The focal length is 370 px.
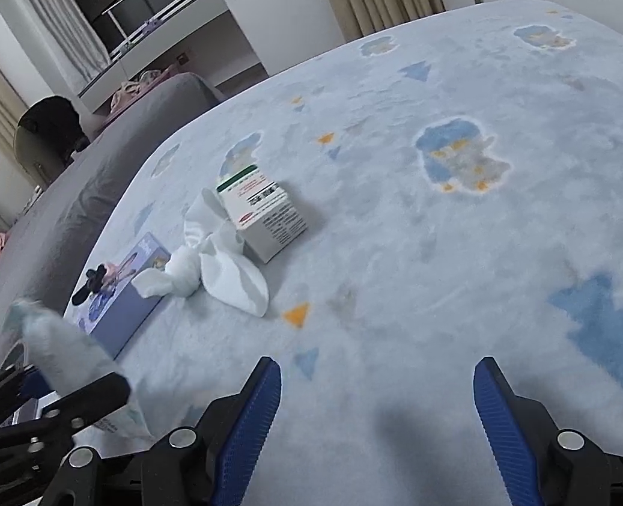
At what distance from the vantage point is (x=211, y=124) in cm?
51.7

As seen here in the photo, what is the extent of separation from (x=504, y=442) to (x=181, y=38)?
2.578m

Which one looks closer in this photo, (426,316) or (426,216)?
(426,316)

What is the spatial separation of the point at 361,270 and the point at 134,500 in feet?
0.499

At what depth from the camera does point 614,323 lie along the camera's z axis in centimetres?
10.7

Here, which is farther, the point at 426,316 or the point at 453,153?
the point at 453,153

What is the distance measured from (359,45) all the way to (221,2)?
191.2 centimetres

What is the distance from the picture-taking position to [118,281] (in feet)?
0.871

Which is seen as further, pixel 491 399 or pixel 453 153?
pixel 453 153

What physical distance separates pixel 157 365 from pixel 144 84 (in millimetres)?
2523

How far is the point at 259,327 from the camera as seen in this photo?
0.203 metres

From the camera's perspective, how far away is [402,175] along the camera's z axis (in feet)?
0.743

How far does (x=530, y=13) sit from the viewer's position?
1.098 feet

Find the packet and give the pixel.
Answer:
(63, 346)

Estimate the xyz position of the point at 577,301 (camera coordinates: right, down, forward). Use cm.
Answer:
(10.8, 1.9, 12.2)

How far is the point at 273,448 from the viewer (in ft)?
0.494

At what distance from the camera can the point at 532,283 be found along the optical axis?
138mm

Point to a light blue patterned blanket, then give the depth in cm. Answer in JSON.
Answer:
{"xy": [495, 262], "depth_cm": 15.4}

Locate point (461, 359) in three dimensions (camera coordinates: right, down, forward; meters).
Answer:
(0.059, 0.043, 0.135)
